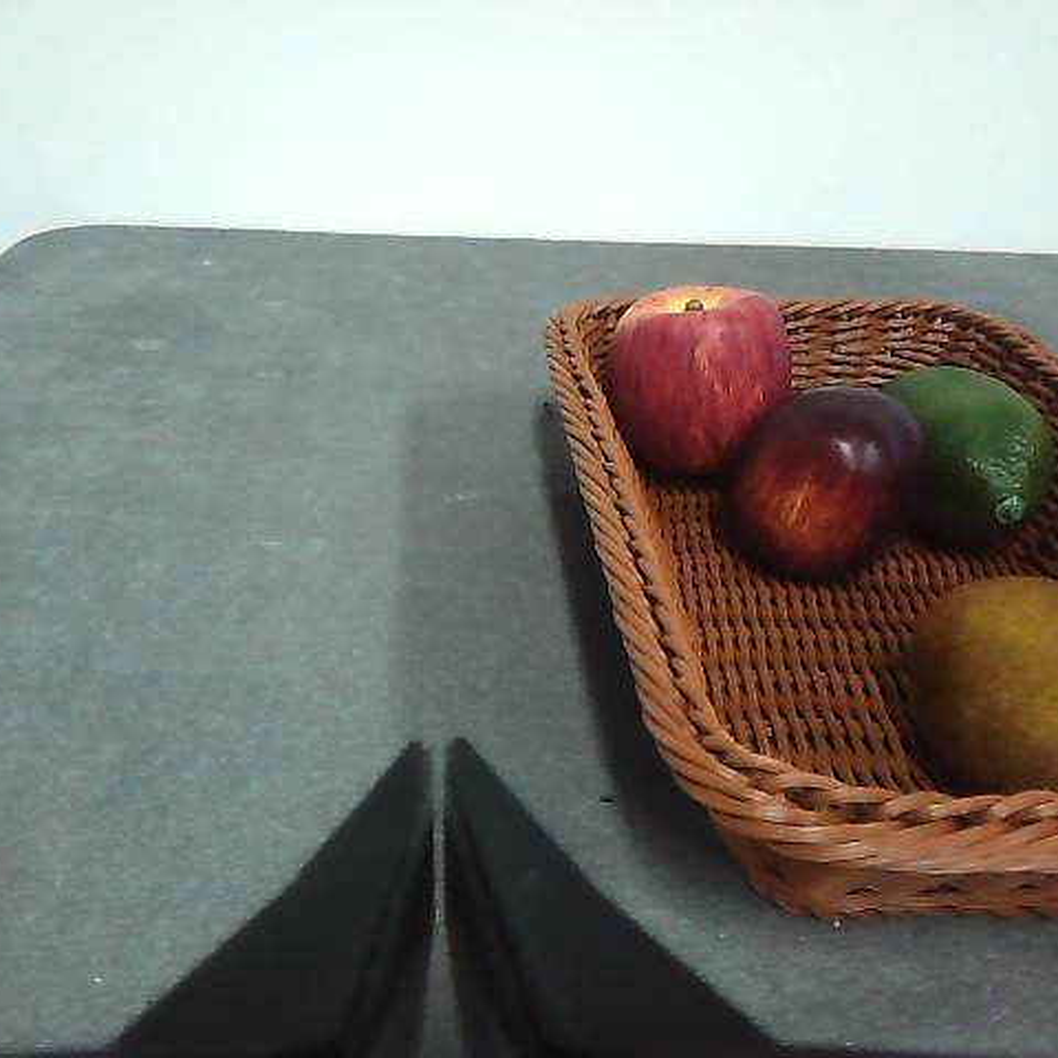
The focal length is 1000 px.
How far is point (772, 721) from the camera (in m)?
0.283
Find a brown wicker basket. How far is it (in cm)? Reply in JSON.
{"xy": [666, 664], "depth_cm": 22.4}
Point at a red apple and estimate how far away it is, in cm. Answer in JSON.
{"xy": [699, 375], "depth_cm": 35.8}
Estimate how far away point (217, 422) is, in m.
0.450
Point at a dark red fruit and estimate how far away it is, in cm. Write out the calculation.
Location: (825, 477)
Opposite edges: (766, 563), (891, 397)
Size in pixels = sqrt((891 - 766)^2 + (563 - 397)^2) = 208 px
Real size: about 6.6 cm
Depth = focal length * real size / size in pixels = 1000 * 6.6 / 208 = 31.7 cm
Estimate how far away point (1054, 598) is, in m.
0.258
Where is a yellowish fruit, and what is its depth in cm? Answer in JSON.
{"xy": [1023, 686], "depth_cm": 23.9}
